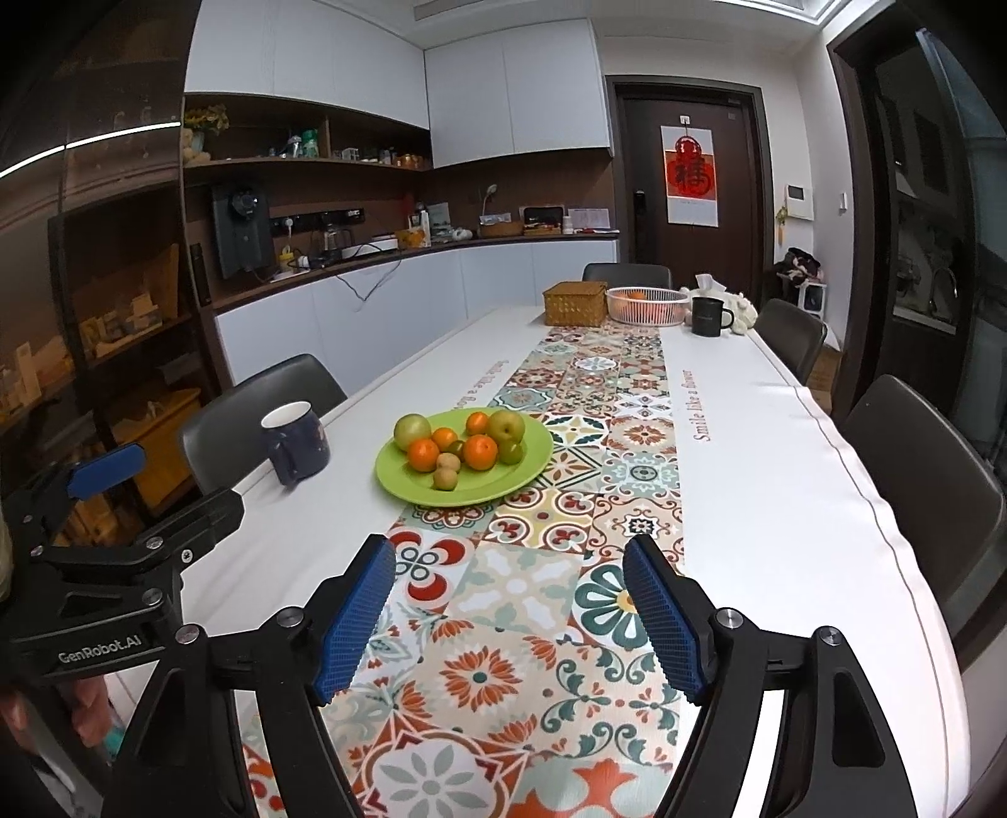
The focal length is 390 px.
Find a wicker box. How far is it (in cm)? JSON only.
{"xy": [571, 302], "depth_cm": 100.4}
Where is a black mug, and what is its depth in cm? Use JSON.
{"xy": [708, 311], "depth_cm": 87.3}
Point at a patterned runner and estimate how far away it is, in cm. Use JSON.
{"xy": [508, 688], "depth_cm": 22.6}
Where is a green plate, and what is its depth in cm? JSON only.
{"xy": [477, 487], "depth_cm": 42.7}
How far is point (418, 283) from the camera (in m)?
1.704
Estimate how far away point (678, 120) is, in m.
1.643
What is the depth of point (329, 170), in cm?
139.2
